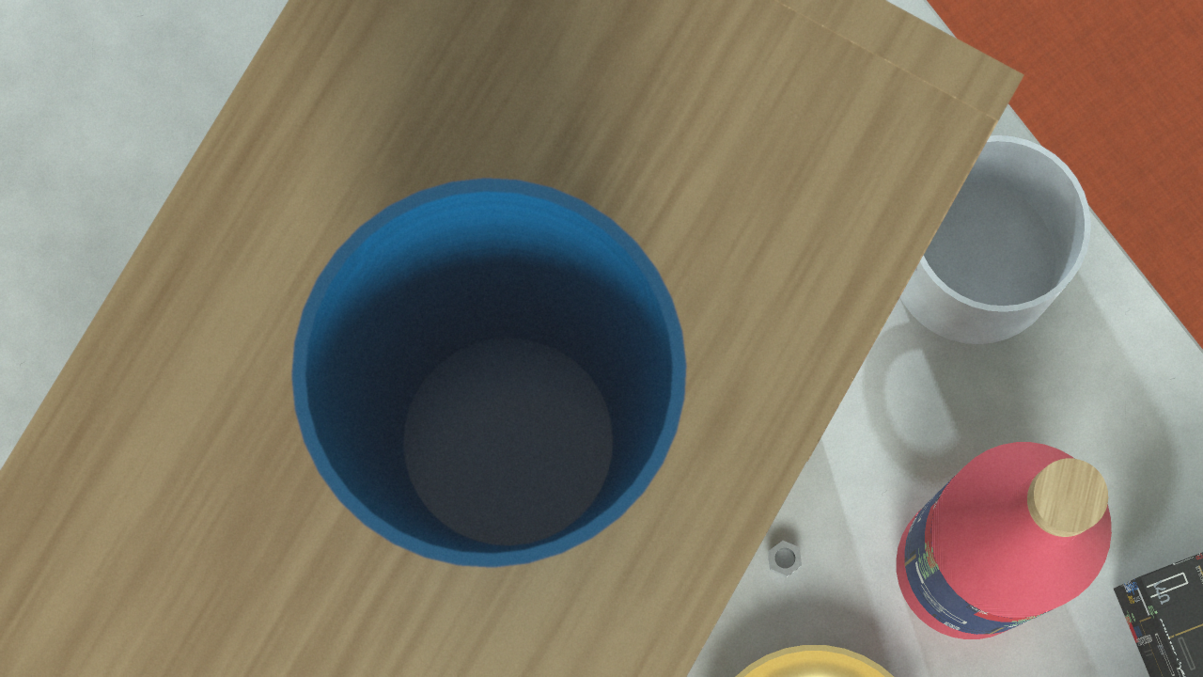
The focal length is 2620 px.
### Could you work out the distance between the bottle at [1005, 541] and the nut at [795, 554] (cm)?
23 centimeters

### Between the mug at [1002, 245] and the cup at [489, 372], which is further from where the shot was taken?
the mug

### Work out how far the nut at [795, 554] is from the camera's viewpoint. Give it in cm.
134 centimeters

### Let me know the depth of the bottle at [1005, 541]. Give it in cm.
112 centimeters

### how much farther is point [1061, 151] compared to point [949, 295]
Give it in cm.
103 centimeters

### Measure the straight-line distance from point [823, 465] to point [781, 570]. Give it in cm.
6 centimeters

